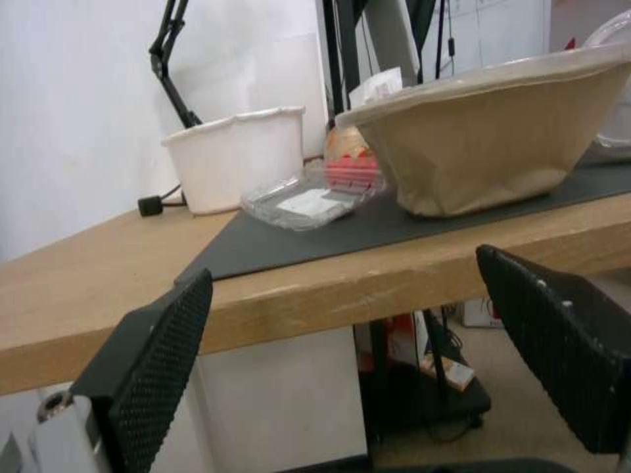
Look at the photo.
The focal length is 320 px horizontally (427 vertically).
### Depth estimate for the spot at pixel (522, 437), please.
1.016 metres

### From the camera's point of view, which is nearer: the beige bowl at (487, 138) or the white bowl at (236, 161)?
the beige bowl

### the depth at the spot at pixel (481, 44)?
2.435 metres

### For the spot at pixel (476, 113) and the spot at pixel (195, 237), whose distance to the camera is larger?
the spot at pixel (195, 237)

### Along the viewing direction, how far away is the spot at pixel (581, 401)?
0.075 metres

